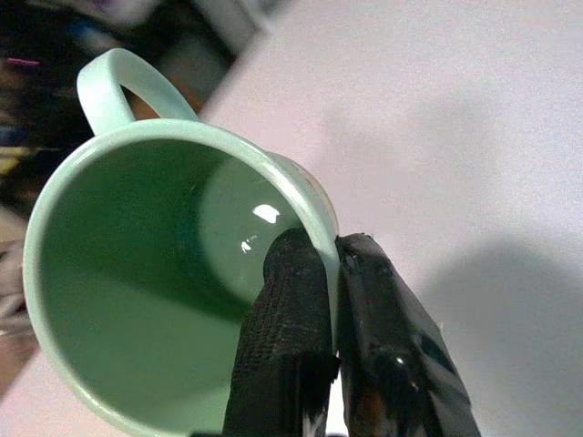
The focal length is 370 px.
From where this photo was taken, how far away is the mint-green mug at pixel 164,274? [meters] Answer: 0.145m
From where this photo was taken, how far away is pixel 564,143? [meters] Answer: 0.227m
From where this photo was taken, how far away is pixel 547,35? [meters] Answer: 0.275m
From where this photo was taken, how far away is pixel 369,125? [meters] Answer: 0.336m
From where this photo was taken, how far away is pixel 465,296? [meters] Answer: 0.216m
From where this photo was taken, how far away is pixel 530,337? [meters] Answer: 0.189m
